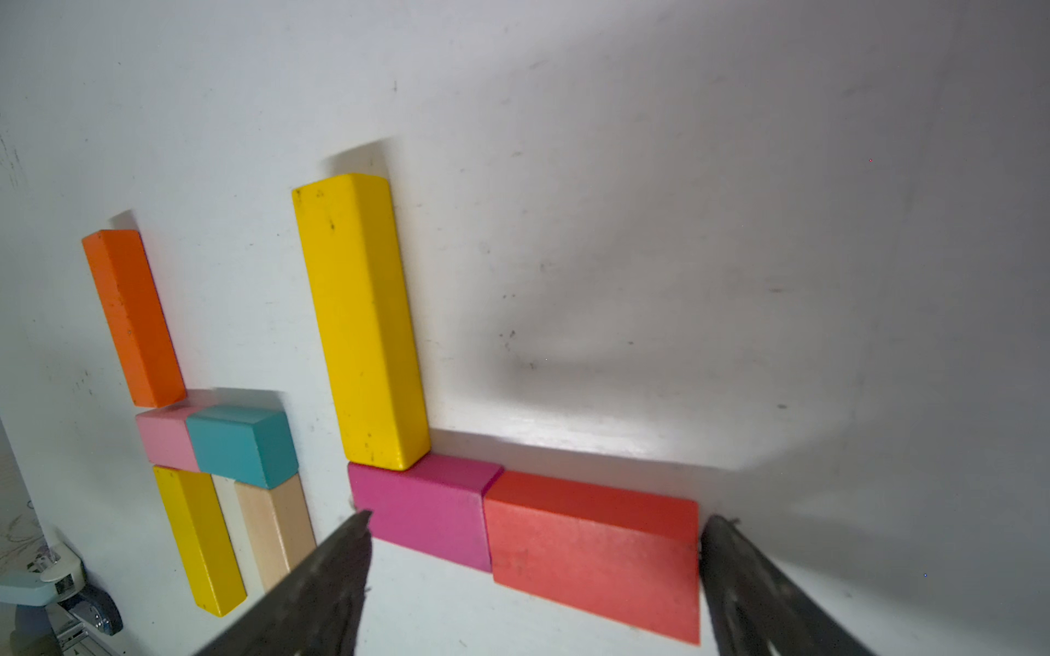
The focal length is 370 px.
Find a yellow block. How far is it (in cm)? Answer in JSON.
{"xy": [344, 210], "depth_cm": 10.9}
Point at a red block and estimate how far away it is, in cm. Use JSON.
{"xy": [596, 548], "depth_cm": 10.2}
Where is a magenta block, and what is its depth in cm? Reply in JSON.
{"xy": [424, 502], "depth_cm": 12.4}
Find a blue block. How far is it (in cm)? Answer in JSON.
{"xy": [242, 438], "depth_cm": 16.2}
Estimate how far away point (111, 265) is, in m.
0.180
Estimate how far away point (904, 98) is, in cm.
6.7
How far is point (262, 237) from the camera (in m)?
0.145
